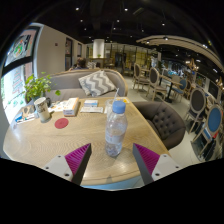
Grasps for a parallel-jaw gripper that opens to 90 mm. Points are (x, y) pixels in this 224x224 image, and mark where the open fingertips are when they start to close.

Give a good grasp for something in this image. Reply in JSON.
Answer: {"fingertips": [[105, 113], [129, 116]]}

